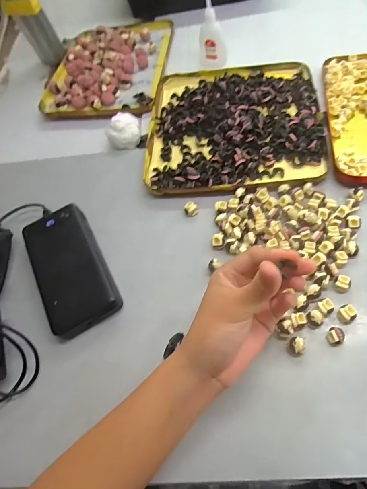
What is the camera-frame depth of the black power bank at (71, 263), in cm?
36.5
